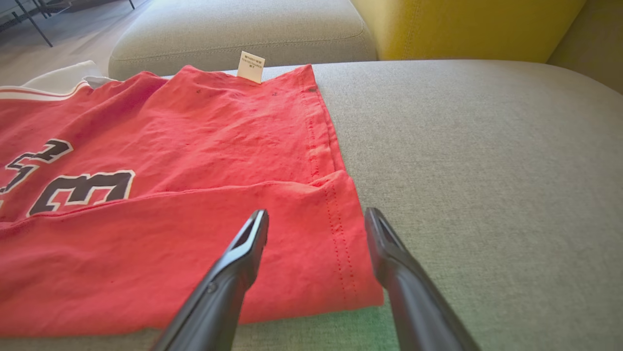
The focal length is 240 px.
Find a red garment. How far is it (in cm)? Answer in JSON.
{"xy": [146, 159], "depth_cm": 17.8}
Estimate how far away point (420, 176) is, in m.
0.178
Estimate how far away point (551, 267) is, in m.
0.136
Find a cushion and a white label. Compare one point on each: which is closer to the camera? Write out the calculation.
Cushion: at (189, 32), depth ≈ 46.7 cm
White label: at (251, 62), depth ≈ 25.7 cm
Compare the depths: 25.7 < 46.7
Answer: white label
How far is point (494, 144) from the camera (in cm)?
19.7
